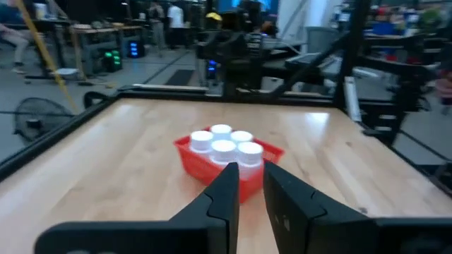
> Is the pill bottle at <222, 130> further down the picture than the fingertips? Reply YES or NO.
NO.
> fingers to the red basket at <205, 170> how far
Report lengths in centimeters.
About 24.5 cm from the red basket at <205, 170>.
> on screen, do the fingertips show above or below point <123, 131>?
The fingertips appear below point <123, 131> in the photo.
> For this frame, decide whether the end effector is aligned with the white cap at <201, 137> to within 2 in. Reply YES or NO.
NO
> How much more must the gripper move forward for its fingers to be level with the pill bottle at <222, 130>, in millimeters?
About 270 mm, forward only.
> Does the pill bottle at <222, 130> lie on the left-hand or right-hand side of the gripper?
Hmm, left.
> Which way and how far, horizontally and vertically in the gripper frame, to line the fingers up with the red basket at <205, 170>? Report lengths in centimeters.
To center the red basket at <205, 170> on the tool axis, the gripper moves 4.5 cm to the left and 12.1 cm down.
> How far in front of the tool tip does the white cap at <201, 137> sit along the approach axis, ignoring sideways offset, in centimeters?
Around 24.6 cm to go.
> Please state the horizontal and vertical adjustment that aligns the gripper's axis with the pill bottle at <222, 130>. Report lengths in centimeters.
The gripper should go 2.1 cm to the left and 7.9 cm down.
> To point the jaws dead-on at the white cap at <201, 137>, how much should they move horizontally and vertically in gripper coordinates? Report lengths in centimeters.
The in-plane displacement from the gripper axis to the white cap at <201, 137> amounts to 5.3 cm to the left and 8.2 cm down.
